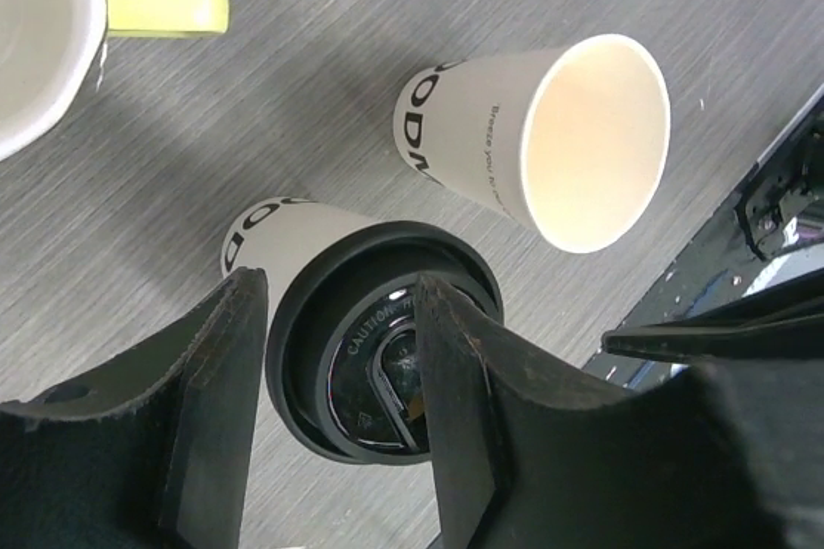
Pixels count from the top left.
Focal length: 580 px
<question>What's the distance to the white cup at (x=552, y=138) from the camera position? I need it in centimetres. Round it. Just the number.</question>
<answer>27</answer>
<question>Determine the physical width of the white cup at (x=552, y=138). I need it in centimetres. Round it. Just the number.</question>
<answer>11</answer>
